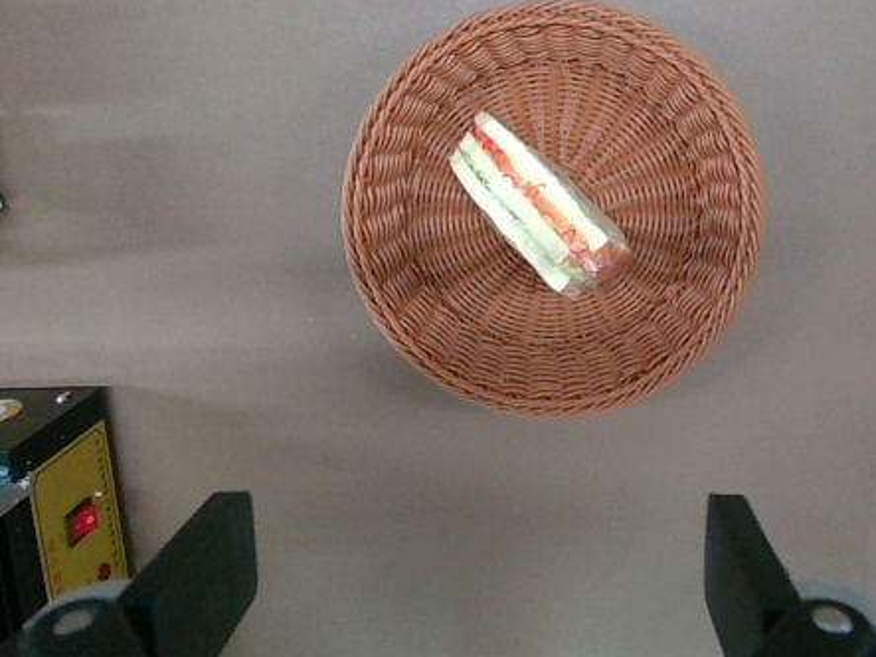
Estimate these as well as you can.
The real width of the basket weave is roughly 11.4 inches.
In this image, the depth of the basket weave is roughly 21.8 inches.
